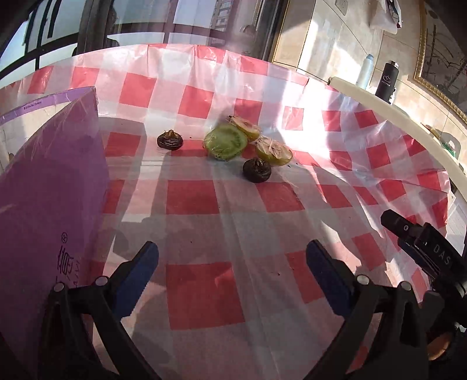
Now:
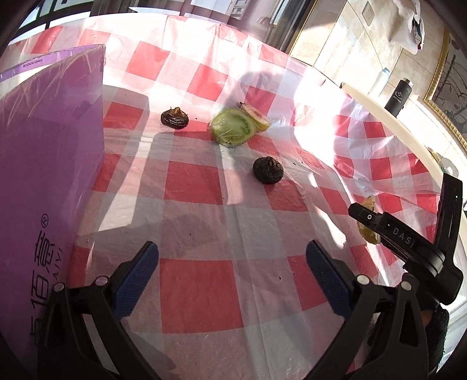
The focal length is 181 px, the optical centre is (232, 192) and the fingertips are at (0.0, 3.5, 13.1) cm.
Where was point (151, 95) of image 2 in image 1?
[145, 121]
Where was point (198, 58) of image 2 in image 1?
[183, 81]
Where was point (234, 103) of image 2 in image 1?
[224, 117]
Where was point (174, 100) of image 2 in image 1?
[167, 123]
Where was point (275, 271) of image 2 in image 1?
[273, 268]
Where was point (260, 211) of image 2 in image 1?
[256, 215]
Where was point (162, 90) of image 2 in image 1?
[155, 115]
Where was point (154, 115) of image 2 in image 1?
[151, 139]
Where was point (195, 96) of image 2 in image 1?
[186, 116]
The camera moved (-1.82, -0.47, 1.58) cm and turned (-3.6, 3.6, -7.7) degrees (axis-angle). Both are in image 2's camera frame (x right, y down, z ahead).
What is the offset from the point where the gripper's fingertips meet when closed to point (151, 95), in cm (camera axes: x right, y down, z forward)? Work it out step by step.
Match in image 1: (145, 121)
Lens distortion: too large to triangulate
Depth: about 24.0 cm
Right of the camera: about -13.2 cm
Down from the camera: about -15.7 cm
From the fingertips = (right, down, depth) - fingertips = (-13.2, -15.7, 24.0) - (0.0, 3.5, 13.1) = (-13.2, -19.2, 10.9) cm
Would the fingertips close on that exact spot? no
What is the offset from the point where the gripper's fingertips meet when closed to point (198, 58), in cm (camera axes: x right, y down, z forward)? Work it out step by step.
Match in image 1: (183, 81)
Lens distortion: too large to triangulate
Depth: about 22.5 cm
Right of the camera: about -5.4 cm
Down from the camera: about -21.2 cm
From the fingertips = (right, down, depth) - fingertips = (-5.4, -21.2, 22.5) - (0.0, 3.5, 13.1) = (-5.4, -24.7, 9.4) cm
Would the fingertips close on that exact spot? no
